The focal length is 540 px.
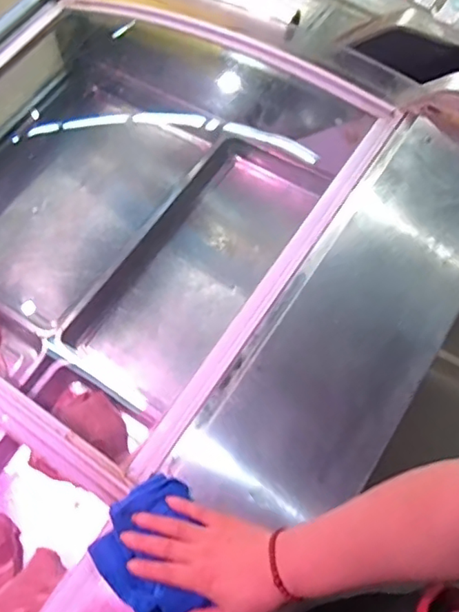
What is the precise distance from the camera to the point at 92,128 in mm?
1167

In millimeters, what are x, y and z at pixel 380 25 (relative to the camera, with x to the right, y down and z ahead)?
(235, -448, 928)

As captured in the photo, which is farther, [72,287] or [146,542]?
[72,287]

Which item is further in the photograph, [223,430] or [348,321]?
[348,321]

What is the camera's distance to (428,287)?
0.76m

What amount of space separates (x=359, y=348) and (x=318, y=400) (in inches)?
3.95

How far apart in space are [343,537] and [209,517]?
16.0cm

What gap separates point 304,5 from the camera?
3.198ft

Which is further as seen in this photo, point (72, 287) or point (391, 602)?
point (72, 287)

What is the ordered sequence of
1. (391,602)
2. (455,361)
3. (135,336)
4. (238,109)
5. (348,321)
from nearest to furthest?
(391,602) < (348,321) < (135,336) < (238,109) < (455,361)

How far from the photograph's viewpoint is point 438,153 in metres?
0.84

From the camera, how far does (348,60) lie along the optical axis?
0.90 metres

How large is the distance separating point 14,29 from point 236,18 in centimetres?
46.3

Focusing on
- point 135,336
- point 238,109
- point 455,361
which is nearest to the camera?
point 135,336

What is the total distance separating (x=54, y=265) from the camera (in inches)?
40.51

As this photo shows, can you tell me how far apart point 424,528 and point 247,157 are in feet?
2.84

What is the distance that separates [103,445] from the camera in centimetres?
84.6

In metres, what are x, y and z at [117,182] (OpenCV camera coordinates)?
(-0.239, -0.257, 1.129)

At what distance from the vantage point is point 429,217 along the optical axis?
803 mm

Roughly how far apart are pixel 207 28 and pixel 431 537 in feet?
2.88

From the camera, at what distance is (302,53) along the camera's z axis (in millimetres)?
930

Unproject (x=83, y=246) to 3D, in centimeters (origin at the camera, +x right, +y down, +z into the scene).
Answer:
(-29.4, -11.8, 106.0)

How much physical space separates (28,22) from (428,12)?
0.73m
